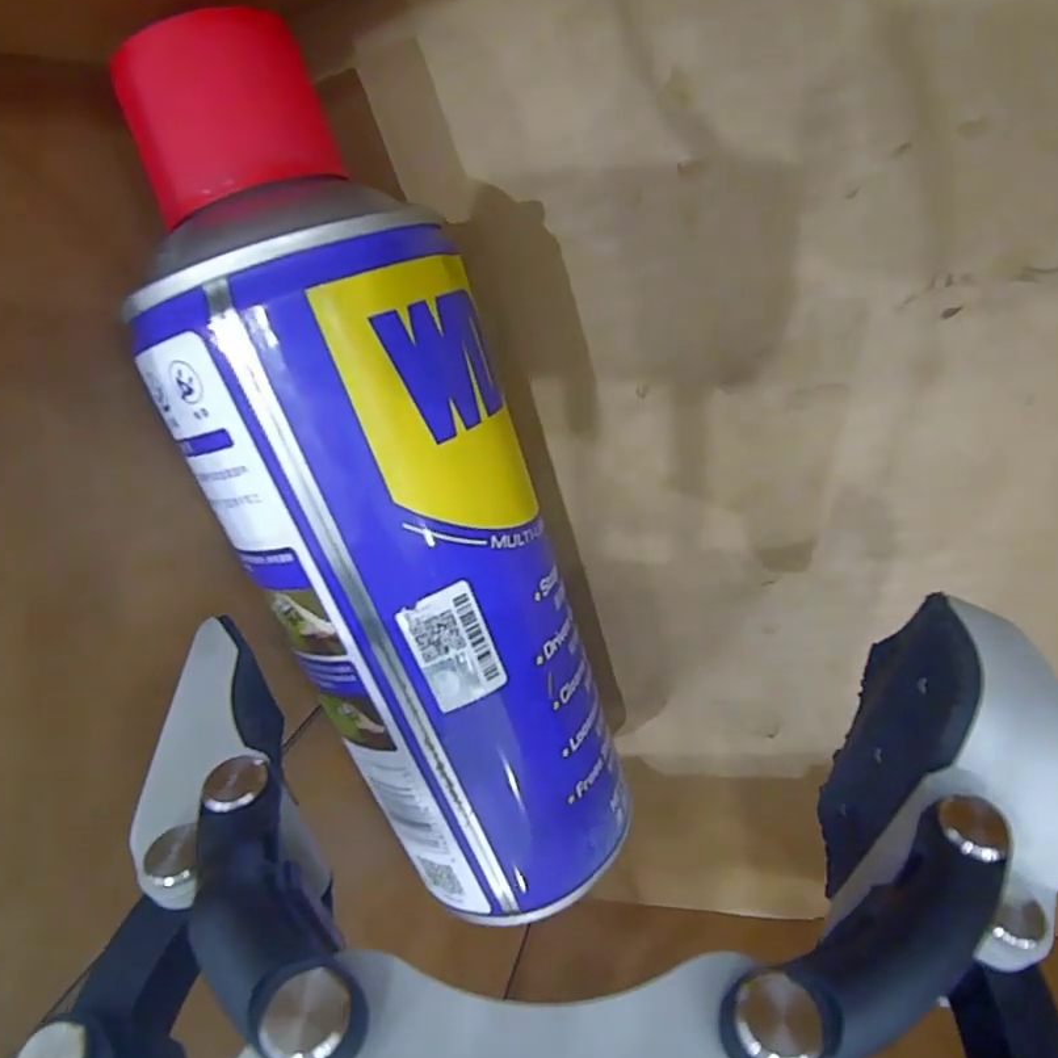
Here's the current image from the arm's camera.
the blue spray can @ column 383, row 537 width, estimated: 5.8cm.
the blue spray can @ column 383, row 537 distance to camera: 11.1cm.
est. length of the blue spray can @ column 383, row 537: 18.9cm.
